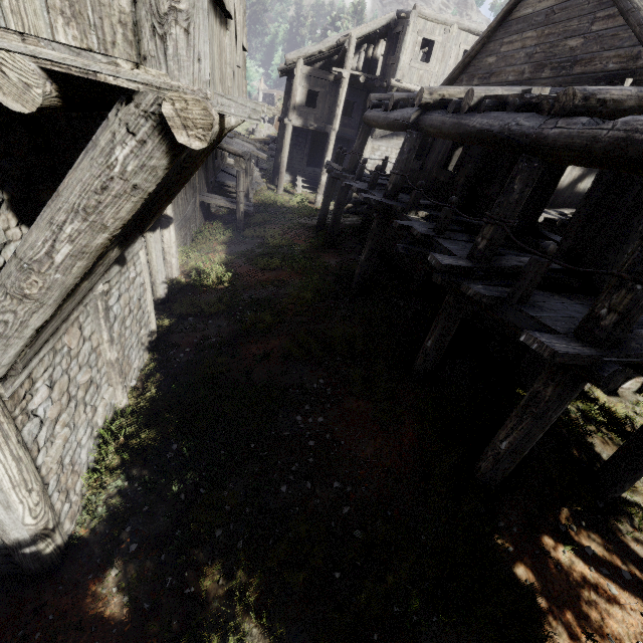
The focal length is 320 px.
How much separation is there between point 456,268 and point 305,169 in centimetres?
2232

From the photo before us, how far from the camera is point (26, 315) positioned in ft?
8.82

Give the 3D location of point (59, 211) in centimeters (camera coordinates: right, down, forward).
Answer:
(-188, -79, 231)

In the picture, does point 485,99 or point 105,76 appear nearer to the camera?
point 105,76

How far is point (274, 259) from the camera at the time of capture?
12.8 m

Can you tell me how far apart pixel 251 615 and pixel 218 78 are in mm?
5898

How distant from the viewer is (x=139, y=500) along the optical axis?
5262mm

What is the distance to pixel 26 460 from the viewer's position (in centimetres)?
373

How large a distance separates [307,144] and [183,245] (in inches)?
584

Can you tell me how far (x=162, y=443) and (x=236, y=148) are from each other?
13484 mm

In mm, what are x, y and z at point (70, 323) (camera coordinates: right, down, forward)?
(-3521, 21, 4516)

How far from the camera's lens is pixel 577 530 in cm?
510

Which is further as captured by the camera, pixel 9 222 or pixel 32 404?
pixel 32 404

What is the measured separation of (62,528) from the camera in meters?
4.63

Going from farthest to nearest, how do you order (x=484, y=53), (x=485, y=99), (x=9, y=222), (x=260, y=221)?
(x=260, y=221) > (x=484, y=53) > (x=485, y=99) > (x=9, y=222)

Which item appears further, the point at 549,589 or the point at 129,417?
the point at 129,417

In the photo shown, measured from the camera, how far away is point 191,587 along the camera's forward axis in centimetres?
432

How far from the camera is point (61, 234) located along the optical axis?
2.38 metres

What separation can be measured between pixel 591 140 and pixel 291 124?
20.8 m

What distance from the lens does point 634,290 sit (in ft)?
11.4

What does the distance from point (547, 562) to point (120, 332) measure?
805 cm

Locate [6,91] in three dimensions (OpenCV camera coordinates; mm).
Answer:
(-1867, -1360, 1905)

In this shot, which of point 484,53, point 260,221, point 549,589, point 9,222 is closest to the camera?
point 9,222
